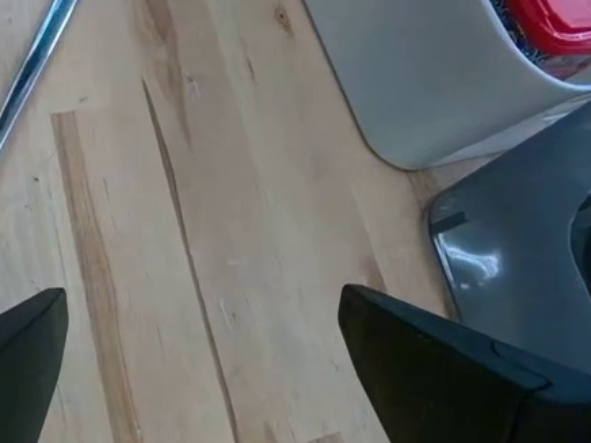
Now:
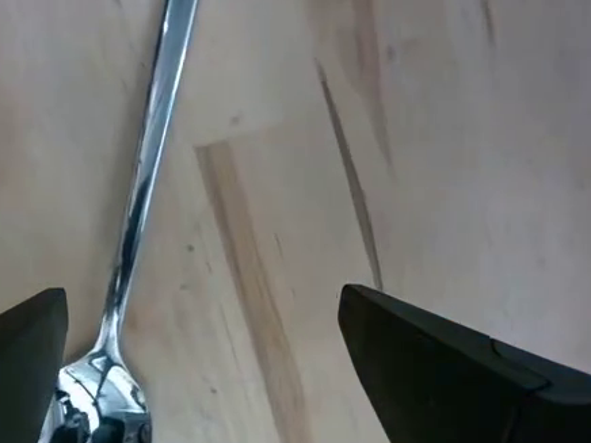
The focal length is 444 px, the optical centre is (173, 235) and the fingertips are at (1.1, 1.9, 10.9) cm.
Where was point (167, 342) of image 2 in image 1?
[5, 247]
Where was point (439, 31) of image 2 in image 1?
[221, 74]
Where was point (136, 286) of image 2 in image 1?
out of view
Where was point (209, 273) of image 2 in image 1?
[50, 198]
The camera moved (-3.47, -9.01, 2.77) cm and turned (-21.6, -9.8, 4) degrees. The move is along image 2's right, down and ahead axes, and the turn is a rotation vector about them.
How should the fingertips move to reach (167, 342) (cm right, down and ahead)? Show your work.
Match in image 1: (5, 247)
Lens distortion: small
Without the rotation = (5, 247) rotated by (21.6, 9.8, -4) degrees = (76, 86)
Shift in y = 86 - 342 = -256 px
Pixels from centre = 86 - 235 = -149 px
Depth = (focal length * move down - pixels from centre * move ahead) / shift = (444 * (-9.01) - (-149) * 2.77) / (-256) = (-4000.44 - (-412.73)) / (-256) = -3587.71 / (-256) = 14.0 cm
Right of the camera = (x - centre x) * depth / focal length = (167 - 173) * 14.0 / 444 = -0.2 cm
Down from the camera = (y - centre y) * depth / focal length = (342 - 235) * 14.0 / 444 = 3.4 cm
From the fingertips = (right, down, depth) - fingertips = (-0.2, 3.4, 14.0) - (1.1, 1.9, 10.9) = (-1.3, 1.5, 3.1) cm
Would closing now pinch that exact spot? no
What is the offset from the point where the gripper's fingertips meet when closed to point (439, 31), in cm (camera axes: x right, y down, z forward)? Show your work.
Match in image 1: (221, 74)
Lens distortion: small
Without the rotation = (221, 74) rotated by (21.6, 9.8, -4) degrees = (302, -178)
Shift in y = -178 - 31 = -209 px
Pixels from centre = -178 - 235 = -413 px
Depth = (focal length * move down - pixels from centre * move ahead) / shift = (444 * (-9.01) - (-413) * 2.77) / (-209) = (-4000.44 - (-1144.01)) / (-209) = -2856.43 / (-209) = 13.7 cm
Right of the camera ~ 8.4 cm
Down from the camera ~ -6.4 cm
From the fingertips = (right, down, depth) - fingertips = (8.4, -6.4, 13.7) - (1.1, 1.9, 10.9) = (7.3, -8.3, 2.8) cm
Would closing now pinch that exact spot? no
